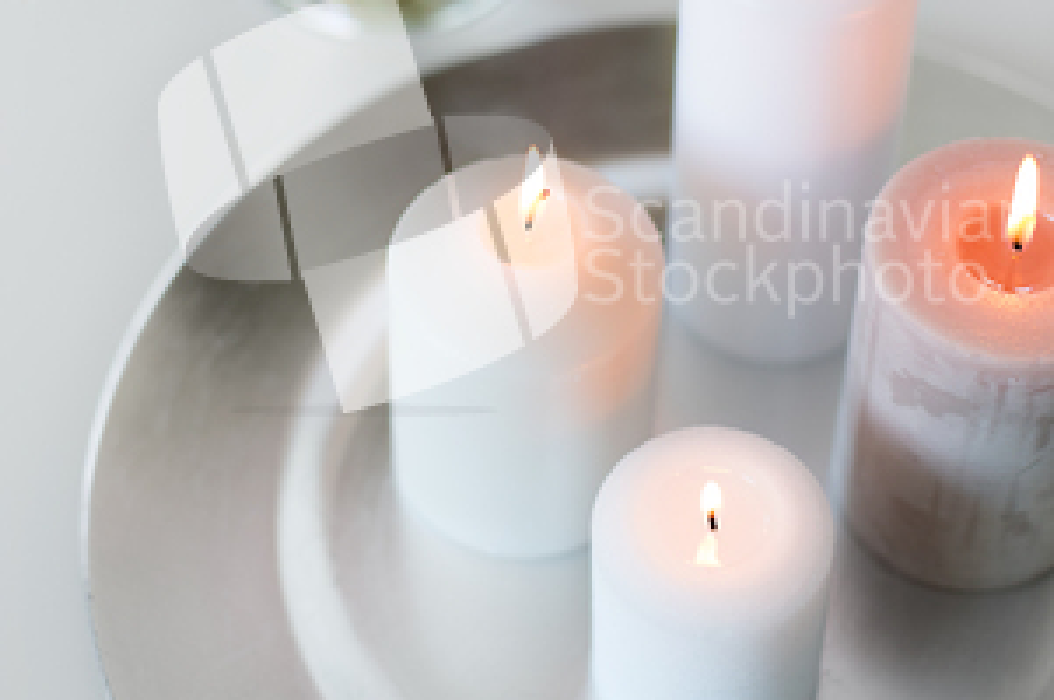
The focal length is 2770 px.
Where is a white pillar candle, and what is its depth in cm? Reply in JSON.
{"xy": [789, 92], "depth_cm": 70.4}
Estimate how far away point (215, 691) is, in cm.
67.4
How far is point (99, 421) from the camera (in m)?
0.723
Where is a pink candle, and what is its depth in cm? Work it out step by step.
Position in the image: (989, 358)
Edge pixels: (943, 586), (1034, 148)
Apparent size = √((1034 - 943)² + (586 - 148)²) = 447 px
Actual size ≈ 10.8 cm
Depth = focal length · actual size / apparent size = 2770 · 10.8 / 447 = 66.9 cm
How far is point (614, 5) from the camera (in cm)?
85.5
